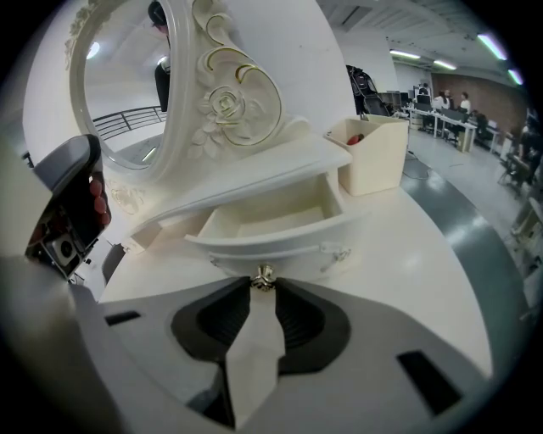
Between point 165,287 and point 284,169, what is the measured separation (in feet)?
0.924

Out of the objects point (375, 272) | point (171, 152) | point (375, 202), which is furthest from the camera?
point (171, 152)

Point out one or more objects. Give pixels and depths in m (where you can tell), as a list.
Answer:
- beige box [372, 152]: 0.131 m
- brass knob [264, 276]
- small cream drawer [280, 221]

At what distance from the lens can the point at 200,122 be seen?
19.2 centimetres

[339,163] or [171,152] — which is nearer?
[339,163]

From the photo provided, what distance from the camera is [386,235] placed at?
117 millimetres

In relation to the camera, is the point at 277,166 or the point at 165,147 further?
the point at 165,147

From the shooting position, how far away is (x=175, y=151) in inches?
8.55

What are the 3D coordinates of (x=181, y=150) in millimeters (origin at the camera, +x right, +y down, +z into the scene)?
(-182, -137, 221)

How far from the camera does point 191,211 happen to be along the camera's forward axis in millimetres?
167

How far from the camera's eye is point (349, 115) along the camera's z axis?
0.630ft

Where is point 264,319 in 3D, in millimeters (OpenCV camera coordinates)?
(-4, 96, 99)

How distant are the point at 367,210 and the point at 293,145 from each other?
145mm

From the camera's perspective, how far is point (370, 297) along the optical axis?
0.084m

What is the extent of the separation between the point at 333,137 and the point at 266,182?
0.203 metres

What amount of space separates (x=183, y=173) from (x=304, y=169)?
0.937ft

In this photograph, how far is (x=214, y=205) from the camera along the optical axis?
150mm

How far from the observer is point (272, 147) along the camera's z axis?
0.722ft
